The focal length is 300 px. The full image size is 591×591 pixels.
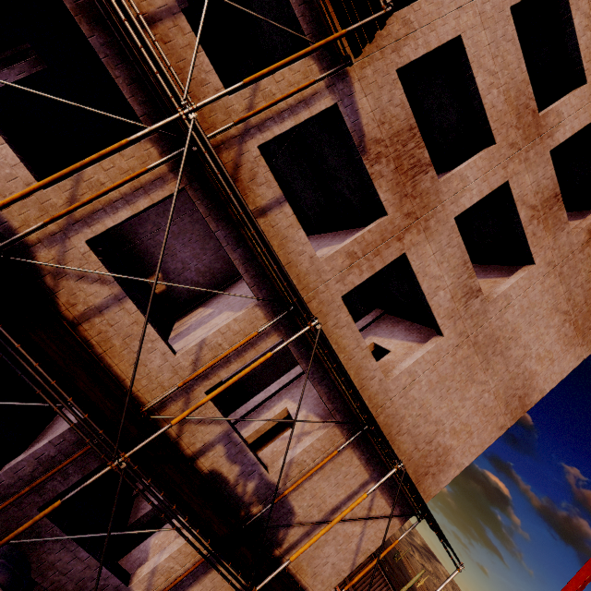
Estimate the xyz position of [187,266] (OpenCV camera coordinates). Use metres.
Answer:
(-5.05, -1.37, 13.88)

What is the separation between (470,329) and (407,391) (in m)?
2.75

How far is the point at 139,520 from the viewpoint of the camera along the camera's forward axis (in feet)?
31.3

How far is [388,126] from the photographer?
7.30 metres

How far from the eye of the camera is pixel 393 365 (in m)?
9.45

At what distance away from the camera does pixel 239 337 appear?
6.92 m

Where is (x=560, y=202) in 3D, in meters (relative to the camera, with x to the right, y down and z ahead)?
(8.43, -2.95, 9.38)

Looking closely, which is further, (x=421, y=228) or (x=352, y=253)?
(x=421, y=228)

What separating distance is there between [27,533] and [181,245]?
1047cm

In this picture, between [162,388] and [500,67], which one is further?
[500,67]

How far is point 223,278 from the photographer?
14438mm

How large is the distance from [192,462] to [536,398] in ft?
37.3

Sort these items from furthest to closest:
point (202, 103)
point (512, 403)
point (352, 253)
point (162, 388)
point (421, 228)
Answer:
point (512, 403)
point (421, 228)
point (352, 253)
point (162, 388)
point (202, 103)

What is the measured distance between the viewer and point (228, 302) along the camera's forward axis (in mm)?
11008

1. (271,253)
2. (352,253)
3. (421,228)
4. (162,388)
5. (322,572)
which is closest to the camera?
(271,253)

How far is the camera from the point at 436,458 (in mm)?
9297

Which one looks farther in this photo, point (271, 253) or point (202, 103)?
point (271, 253)

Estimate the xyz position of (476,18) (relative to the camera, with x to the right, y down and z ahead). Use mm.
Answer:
(4682, -7137, 7625)

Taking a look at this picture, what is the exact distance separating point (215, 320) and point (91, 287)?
156 inches

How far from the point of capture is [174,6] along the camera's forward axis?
5.67 metres

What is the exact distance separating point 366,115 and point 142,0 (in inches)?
195

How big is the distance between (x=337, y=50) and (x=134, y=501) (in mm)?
14867

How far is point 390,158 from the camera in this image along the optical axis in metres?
7.43
